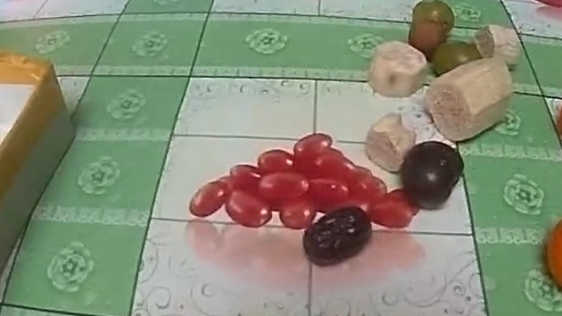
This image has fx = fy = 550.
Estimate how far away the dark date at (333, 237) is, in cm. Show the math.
Real size: about 2.8 cm
Edge pixels: (304, 250), (372, 222)
Apparent size = sqrt((372 - 304)^2 + (250 - 222)^2) = 74 px
Depth = focal length * real size / apparent size = 550 * 2.8 / 74 = 20.8 cm
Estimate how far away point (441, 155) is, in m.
0.23
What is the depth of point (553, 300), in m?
0.21
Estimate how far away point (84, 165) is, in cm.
23.3
